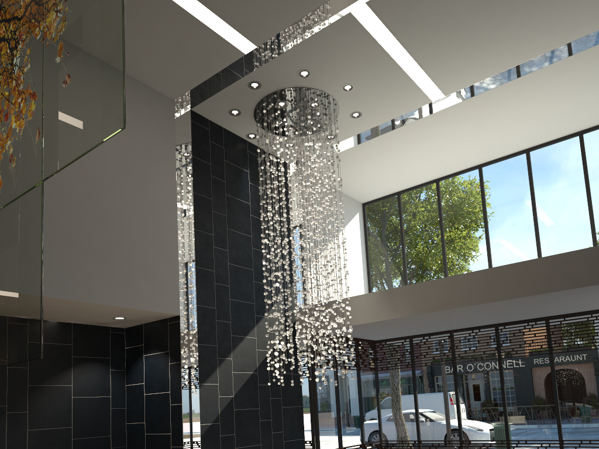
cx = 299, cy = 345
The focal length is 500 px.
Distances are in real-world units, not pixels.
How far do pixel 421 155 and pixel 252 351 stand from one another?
4860 mm

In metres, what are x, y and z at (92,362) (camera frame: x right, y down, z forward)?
(-2.94, 0.24, 7.17)

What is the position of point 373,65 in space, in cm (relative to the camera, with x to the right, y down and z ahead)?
(99, -374, 673)

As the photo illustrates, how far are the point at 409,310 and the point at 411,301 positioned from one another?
131 millimetres

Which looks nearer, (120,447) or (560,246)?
(120,447)

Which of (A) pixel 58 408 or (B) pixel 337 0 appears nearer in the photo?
(B) pixel 337 0

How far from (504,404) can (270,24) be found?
7.14m

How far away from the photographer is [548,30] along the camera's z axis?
6.26 m

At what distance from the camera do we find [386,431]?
1066cm

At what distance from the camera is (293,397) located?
8.60m

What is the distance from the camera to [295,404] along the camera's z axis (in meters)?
8.61

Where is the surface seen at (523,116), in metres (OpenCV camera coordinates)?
(3.63, -3.71, 8.15)

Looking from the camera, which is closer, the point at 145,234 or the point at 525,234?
the point at 145,234

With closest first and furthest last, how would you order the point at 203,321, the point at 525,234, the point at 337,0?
1. the point at 337,0
2. the point at 203,321
3. the point at 525,234

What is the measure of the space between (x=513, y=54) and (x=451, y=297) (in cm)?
331

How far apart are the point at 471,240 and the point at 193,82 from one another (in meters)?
5.82

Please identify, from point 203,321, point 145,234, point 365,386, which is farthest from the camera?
point 365,386

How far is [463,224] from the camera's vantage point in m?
9.92

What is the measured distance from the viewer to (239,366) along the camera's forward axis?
25.1 feet

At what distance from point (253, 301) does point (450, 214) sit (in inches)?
184

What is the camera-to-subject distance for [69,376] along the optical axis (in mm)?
6883

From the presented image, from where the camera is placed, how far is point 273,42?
6217 mm

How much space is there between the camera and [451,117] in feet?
26.5
